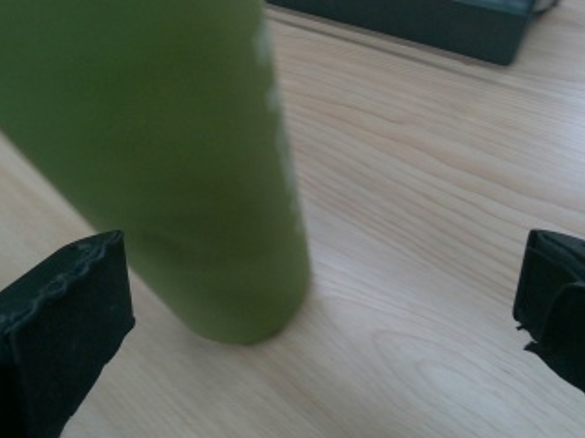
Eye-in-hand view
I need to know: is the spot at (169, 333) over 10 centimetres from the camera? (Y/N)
Y
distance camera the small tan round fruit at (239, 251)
I don't see a small tan round fruit.
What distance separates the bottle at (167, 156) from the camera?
9.8 centimetres
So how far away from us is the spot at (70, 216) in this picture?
25.1 centimetres
